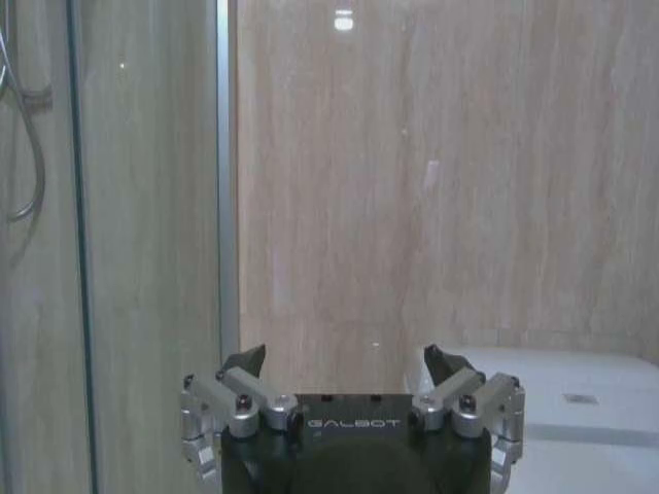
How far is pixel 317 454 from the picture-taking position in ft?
0.370

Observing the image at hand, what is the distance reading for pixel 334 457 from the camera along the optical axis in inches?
4.38

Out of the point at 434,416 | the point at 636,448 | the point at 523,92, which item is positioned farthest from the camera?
the point at 523,92

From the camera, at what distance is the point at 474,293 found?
690 mm

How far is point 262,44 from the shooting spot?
0.673 meters

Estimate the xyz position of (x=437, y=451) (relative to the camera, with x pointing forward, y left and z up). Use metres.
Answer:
(0.115, -0.036, -0.050)

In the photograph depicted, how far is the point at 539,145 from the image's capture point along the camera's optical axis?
666mm

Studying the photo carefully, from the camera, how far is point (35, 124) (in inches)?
27.20

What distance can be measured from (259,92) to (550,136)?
589 millimetres

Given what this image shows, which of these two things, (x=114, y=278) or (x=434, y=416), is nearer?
(x=434, y=416)

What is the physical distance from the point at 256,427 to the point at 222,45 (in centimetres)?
65.4

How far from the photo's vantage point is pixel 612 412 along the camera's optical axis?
0.426 metres

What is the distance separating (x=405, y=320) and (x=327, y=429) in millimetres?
593

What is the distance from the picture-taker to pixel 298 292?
0.696m

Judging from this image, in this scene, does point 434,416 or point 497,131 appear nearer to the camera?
point 434,416

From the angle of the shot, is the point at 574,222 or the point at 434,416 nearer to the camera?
the point at 434,416

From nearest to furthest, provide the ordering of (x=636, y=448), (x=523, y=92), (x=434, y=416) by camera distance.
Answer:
(x=434, y=416)
(x=636, y=448)
(x=523, y=92)

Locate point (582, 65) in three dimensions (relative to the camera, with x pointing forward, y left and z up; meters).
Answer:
(0.649, -0.492, 0.284)

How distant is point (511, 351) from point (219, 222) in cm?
59.1

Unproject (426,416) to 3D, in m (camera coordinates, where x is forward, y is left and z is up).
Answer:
(0.121, -0.034, -0.043)

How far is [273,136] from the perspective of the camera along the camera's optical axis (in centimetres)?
68.2

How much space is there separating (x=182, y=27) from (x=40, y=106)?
34.9 cm

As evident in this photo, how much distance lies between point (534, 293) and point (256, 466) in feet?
2.375
